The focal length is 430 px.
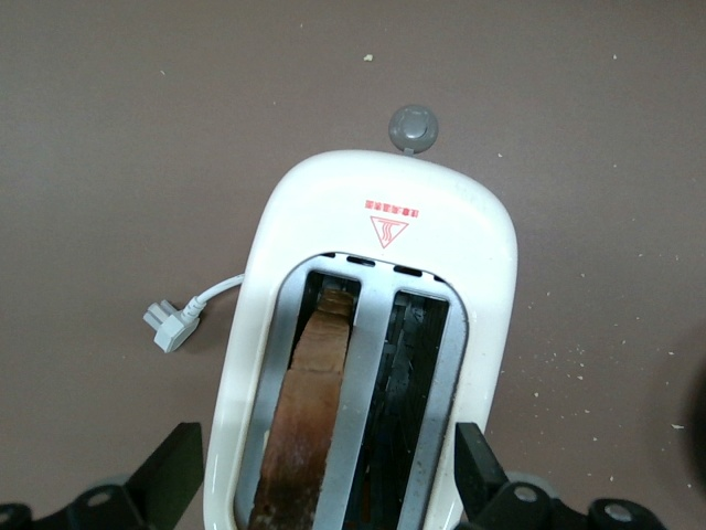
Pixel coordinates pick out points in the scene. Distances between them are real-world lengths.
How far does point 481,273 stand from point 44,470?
0.42 metres

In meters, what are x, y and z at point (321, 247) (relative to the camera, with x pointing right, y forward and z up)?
(-0.016, 0.194, 0.010)

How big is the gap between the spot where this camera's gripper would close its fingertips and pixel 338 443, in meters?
0.04

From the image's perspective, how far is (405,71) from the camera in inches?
13.68

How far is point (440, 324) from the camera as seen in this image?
200 mm

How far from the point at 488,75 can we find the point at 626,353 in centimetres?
25.5

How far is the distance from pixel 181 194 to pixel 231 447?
23.3 cm

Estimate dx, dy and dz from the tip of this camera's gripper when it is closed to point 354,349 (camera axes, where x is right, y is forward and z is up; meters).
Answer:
(0.009, 0.035, 0.025)

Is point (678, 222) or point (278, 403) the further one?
point (678, 222)

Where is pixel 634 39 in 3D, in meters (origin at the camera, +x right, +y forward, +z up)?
(0.222, 0.339, 0.184)

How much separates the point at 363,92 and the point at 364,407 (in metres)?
0.26

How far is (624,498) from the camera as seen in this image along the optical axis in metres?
0.35

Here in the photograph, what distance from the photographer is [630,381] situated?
0.35 m

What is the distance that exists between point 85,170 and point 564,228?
1.325ft

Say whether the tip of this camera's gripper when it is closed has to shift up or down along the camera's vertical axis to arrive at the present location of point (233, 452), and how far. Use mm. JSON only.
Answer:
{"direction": "down", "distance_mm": 24}

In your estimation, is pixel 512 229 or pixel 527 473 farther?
pixel 527 473

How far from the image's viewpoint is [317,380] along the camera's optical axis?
14.1cm

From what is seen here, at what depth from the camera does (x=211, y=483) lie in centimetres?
20.2

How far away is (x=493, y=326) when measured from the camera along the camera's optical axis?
19.3 centimetres

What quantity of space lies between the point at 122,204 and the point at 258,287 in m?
0.23

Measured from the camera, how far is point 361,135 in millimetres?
351

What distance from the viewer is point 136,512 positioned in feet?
0.33

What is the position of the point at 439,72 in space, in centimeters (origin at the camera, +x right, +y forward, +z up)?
(6.8, 34.6, 16.1)

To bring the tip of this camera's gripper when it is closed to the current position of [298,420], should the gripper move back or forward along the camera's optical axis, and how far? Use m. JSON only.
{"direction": "back", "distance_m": 0.036}

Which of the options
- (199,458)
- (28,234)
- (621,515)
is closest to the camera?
(621,515)

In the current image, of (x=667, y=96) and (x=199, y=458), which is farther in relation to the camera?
(x=667, y=96)

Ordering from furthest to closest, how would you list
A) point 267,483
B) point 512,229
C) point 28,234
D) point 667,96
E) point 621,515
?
point 28,234 → point 667,96 → point 512,229 → point 267,483 → point 621,515
